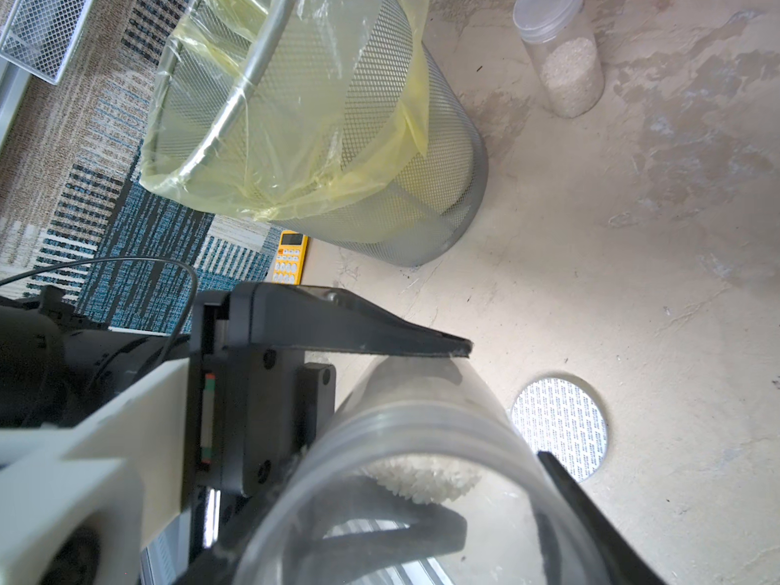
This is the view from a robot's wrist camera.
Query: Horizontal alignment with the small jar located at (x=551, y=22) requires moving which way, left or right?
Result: Right
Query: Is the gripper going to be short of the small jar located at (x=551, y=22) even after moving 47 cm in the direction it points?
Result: No
